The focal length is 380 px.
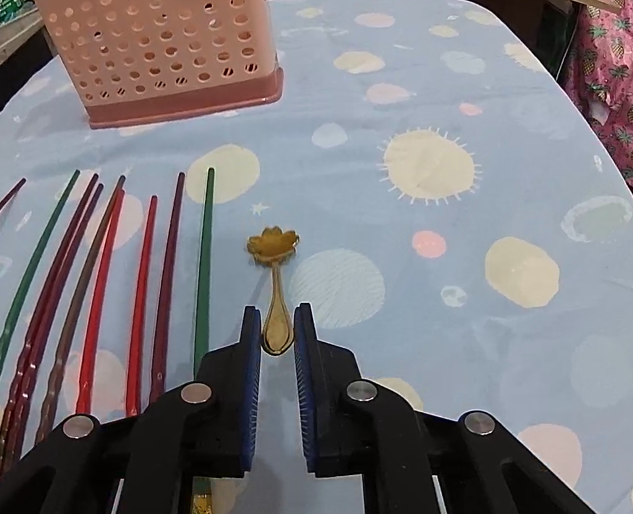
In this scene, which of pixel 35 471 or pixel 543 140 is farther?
pixel 543 140

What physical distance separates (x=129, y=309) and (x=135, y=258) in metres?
0.035

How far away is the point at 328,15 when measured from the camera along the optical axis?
39.6 cm

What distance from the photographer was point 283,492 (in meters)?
0.144

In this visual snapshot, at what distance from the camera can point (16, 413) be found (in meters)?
0.157

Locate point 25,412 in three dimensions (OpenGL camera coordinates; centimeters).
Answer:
(-16.3, -9.5, -15.9)

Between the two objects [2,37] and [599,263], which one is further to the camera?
[2,37]

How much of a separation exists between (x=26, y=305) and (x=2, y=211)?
0.394ft

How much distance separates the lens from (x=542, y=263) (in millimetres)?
194

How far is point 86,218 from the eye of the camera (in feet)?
0.768

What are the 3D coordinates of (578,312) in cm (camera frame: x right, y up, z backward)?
(14.6, -3.4, -17.5)

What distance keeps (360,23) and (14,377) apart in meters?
0.464

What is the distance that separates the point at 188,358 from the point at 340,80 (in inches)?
9.91

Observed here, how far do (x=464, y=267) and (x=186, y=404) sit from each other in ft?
0.548

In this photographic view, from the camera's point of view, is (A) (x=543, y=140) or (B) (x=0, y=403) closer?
(B) (x=0, y=403)

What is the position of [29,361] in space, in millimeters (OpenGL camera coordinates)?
(-168, -68, -176)

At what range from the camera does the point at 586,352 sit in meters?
0.162

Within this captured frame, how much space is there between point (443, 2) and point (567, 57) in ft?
1.498

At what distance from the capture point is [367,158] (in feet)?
0.811

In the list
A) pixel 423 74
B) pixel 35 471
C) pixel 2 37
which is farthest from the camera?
pixel 2 37

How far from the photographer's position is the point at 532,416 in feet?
0.494

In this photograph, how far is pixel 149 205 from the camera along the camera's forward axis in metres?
0.237

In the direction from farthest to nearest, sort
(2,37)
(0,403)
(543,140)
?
(2,37) > (543,140) > (0,403)
